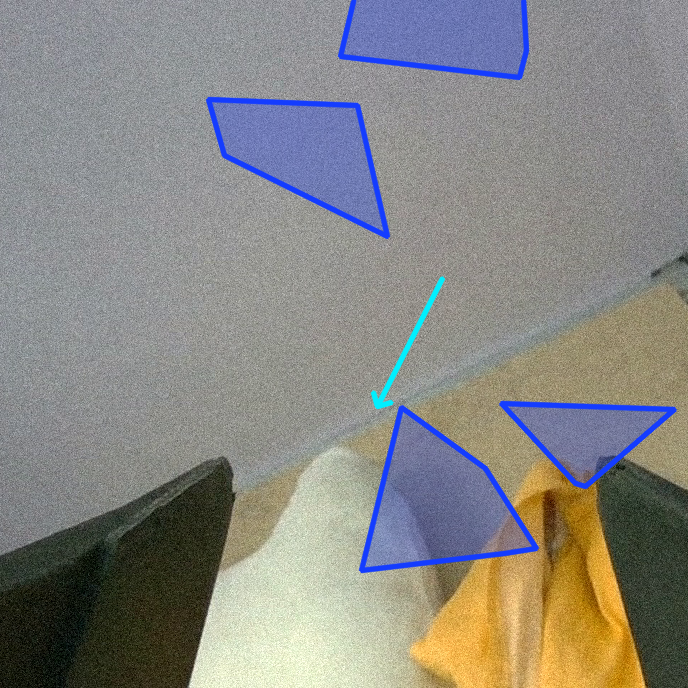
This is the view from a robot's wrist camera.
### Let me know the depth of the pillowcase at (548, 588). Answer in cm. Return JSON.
{"result_cm": 44.5}

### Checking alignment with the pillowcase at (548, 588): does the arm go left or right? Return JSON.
{"result": "right"}

